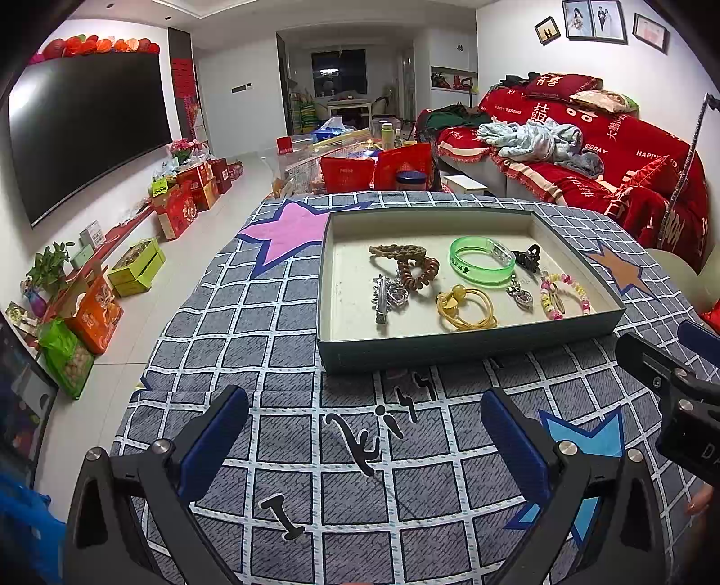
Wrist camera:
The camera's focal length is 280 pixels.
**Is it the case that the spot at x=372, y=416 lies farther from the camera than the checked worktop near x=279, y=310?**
No.

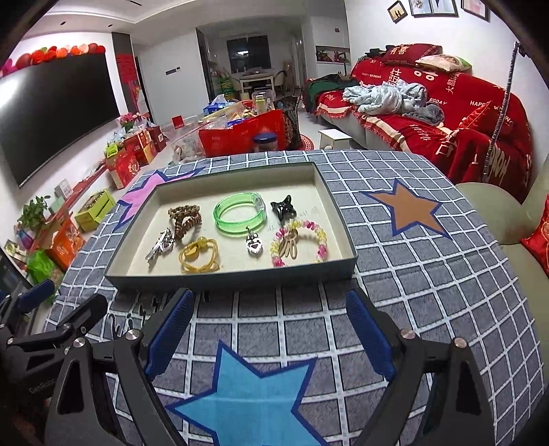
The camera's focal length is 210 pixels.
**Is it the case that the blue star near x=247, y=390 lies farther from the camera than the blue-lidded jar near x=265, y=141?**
No.

